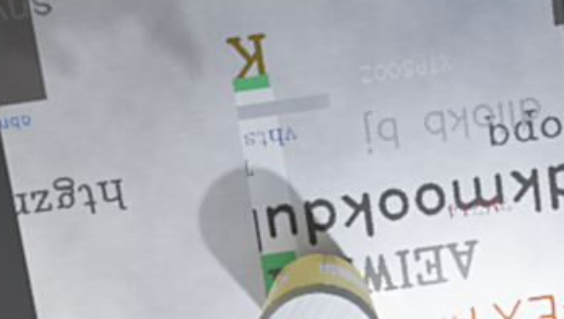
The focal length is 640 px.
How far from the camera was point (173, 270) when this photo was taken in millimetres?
425

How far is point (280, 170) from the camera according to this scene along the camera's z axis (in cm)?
42.2

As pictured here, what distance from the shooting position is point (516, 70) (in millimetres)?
413

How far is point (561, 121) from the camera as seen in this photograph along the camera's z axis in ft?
1.346

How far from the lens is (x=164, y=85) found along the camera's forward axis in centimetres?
42.8

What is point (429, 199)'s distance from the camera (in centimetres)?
41.5
